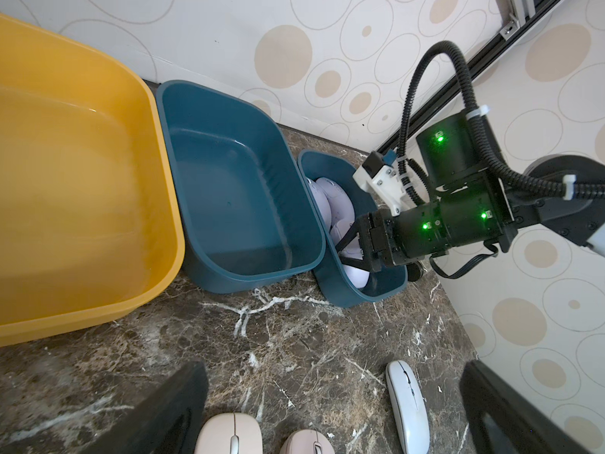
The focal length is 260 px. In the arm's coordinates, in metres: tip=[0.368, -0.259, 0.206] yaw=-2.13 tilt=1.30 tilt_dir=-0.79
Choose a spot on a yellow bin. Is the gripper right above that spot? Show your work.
Yellow bin: at (76, 240)
Going straight down, the gripper lands at: (179, 432)
Gap right in the image: about -0.129 m
Gap up in the image: about 0.113 m
Image right, in the arm's axes = (cos(yaw), sin(yaw)) = (cos(-2.13), sin(-2.13)) = (-0.531, -0.848)
Image up, in the arm's axes = (-sin(yaw), cos(yaw)) = (0.848, -0.531)
Move = gap right * image right + gap up * image up = -0.129 * (-0.531, -0.848) + 0.113 * (0.848, -0.531) = (0.164, 0.049) m
Goal = tip + move = (0.368, -0.259) + (0.164, 0.049) = (0.532, -0.210) m
Length of the move = sqrt(0.164^2 + 0.049^2) = 0.171 m
Lined up (within 0.02 m)? 0.171 >= 0.02, so no
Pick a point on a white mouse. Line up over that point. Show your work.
White mouse: at (407, 403)
Going straight down, the gripper lands at: (179, 432)
Gap right in the image: about 0.270 m
Gap up in the image: about 0.046 m
Image right, in the arm's axes = (cos(yaw), sin(yaw)) = (cos(-2.13), sin(-2.13)) = (-0.531, -0.848)
Image up, in the arm's axes = (-sin(yaw), cos(yaw)) = (0.848, -0.531)
Move = gap right * image right + gap up * image up = 0.270 * (-0.531, -0.848) + 0.046 * (0.848, -0.531) = (-0.104, -0.253) m
Goal = tip + move = (0.368, -0.259) + (-0.104, -0.253) = (0.264, -0.512) m
Length of the move = sqrt((-0.104)^2 + (-0.253)^2) = 0.274 m
Lined up already (within 0.02 m)? 0.274 >= 0.02, so no
